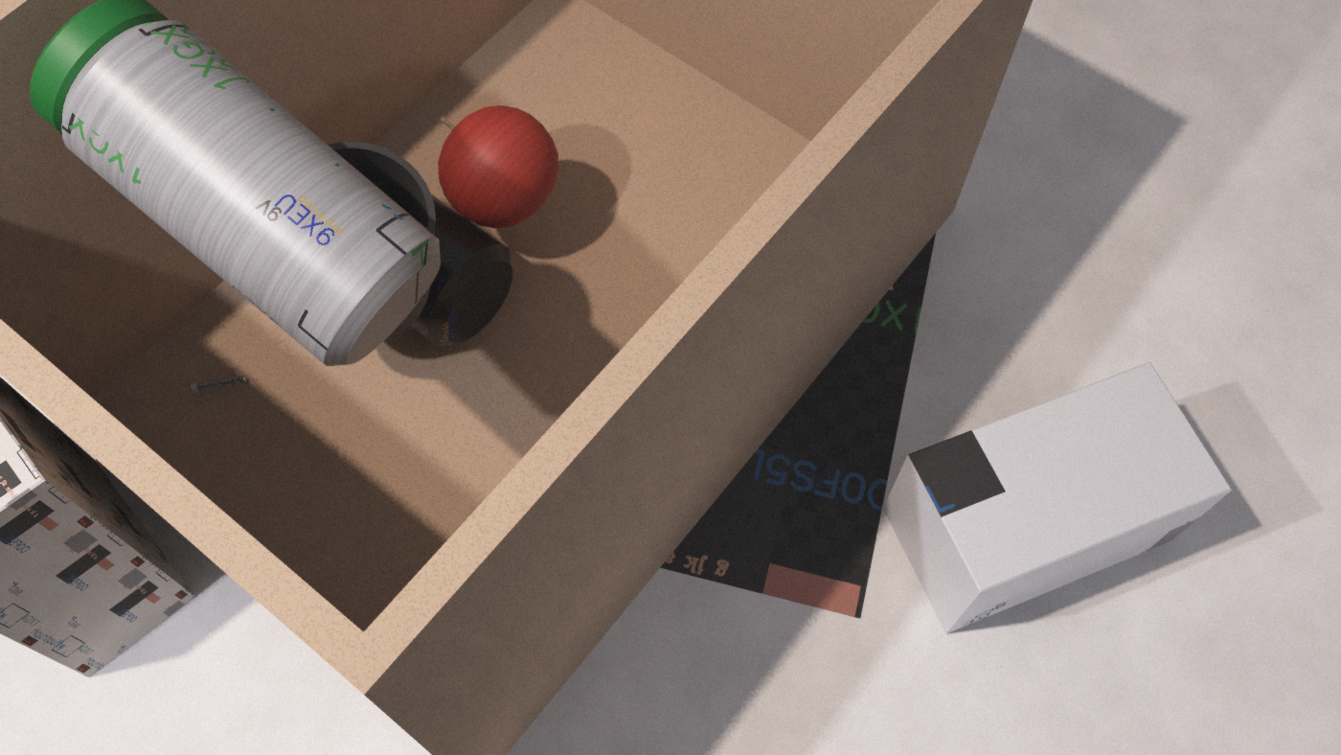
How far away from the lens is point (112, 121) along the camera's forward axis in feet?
1.425

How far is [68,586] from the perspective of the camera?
1.656 feet

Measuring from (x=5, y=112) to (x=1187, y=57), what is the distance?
0.636 meters

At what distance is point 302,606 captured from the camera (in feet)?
1.183

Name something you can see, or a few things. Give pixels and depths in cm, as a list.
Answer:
- jar [234,177]: 43.4 cm
- bolt [197,386]: 62.8 cm

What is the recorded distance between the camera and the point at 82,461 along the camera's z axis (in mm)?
573

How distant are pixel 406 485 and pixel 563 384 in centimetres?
9.5

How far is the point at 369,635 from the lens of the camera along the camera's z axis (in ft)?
1.171

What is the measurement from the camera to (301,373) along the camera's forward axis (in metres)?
0.636

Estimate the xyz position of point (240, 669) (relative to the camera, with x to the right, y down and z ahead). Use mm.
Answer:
(-203, 138, 572)

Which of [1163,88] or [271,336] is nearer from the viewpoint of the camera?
[271,336]

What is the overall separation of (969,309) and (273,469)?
1.230ft

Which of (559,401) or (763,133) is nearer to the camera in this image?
(559,401)

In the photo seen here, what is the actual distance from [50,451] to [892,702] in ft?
1.267

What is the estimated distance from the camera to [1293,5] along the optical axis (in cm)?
75.0

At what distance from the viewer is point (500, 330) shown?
25.49 inches

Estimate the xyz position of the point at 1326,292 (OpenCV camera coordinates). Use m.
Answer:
(0.358, -0.046, 0.661)

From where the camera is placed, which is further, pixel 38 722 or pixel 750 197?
pixel 750 197
